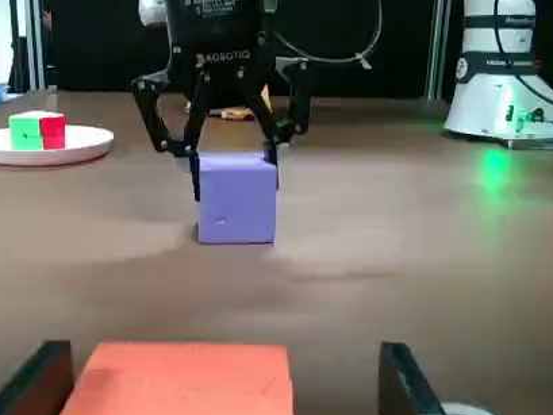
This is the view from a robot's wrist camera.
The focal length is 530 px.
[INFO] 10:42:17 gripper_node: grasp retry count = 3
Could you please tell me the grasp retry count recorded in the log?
The recorded grasp retry count is 3.

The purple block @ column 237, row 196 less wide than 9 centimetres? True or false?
true

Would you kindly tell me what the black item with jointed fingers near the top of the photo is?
It is a robotic gripper.

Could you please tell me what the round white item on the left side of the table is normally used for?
Holding or serving food.

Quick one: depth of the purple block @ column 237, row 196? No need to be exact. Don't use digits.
forty centimetres

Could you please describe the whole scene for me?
A black robotic gripper is holding a purple block at a brownish table, with a white plate carrying green and red blocks to the left. An orange-red block is in the foreground between two dark gripper fingers, and a white piece of equipment with a green glow stands at the back right.

